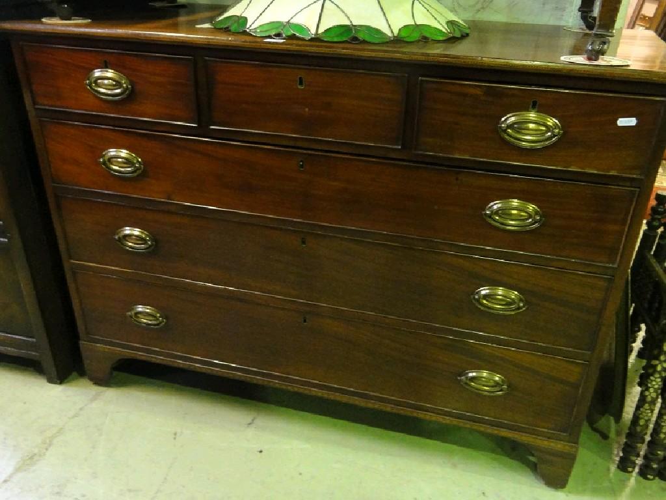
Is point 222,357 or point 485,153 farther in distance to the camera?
point 222,357

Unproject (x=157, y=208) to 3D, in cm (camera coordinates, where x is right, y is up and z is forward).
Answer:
(-40, 10, 130)

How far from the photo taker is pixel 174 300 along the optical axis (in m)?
1.41

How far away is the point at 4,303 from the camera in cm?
151

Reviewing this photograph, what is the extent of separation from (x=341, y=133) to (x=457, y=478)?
0.88 m

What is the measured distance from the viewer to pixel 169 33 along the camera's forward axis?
111cm

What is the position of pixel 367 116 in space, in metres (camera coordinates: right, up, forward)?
(0.07, 0.25, 1.07)

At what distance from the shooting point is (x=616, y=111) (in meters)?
0.95

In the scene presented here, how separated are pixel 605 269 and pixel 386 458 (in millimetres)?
710

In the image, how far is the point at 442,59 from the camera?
976mm

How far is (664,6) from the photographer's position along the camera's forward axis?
3357 mm

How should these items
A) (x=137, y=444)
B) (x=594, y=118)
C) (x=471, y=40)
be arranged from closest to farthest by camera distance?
1. (x=594, y=118)
2. (x=471, y=40)
3. (x=137, y=444)

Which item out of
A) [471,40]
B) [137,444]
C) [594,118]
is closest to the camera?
[594,118]

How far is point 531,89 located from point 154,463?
119 centimetres

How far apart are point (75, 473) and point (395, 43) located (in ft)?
3.99

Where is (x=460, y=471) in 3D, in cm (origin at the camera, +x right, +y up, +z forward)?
(31, -55, 139)

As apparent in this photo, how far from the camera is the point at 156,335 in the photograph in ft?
4.85

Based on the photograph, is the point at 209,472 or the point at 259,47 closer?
the point at 259,47

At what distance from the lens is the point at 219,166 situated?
3.96ft

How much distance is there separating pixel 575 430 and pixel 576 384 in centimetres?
13

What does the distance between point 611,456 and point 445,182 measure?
2.88 feet

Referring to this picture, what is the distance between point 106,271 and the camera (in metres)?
1.42

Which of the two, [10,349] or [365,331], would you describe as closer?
[365,331]
